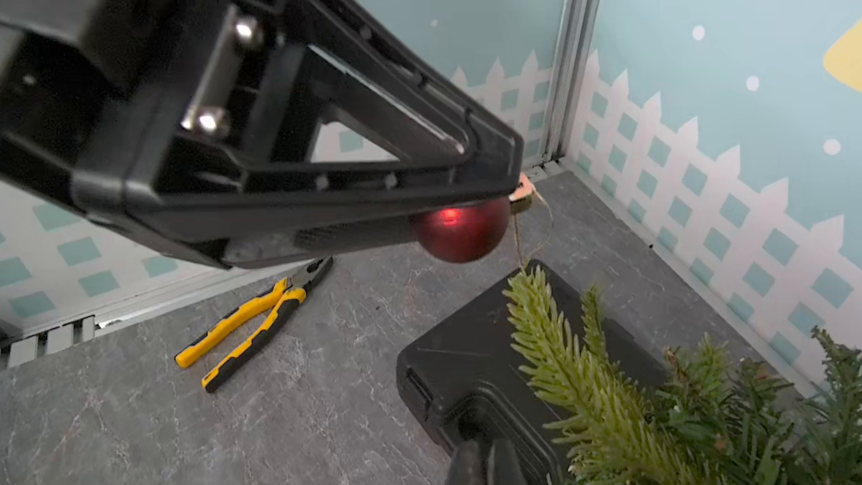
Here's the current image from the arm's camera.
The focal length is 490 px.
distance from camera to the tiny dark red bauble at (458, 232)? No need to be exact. 13 centimeters
